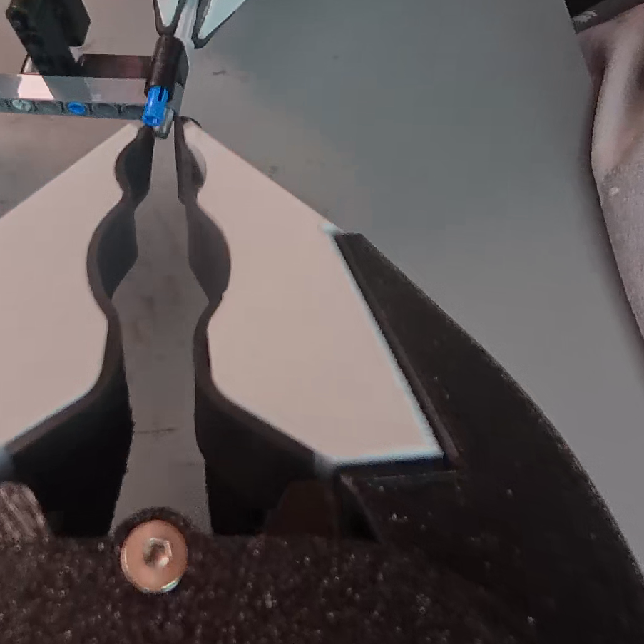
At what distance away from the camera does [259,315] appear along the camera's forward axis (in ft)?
0.28

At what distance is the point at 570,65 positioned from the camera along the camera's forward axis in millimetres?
254

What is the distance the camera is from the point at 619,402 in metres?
0.21

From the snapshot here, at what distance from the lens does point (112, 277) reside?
0.10m

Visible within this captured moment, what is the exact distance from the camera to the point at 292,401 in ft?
0.25

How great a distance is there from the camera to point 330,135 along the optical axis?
21.2cm

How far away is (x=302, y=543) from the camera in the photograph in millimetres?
60

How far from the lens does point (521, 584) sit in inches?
2.63

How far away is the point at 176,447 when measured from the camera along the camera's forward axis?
0.553 feet
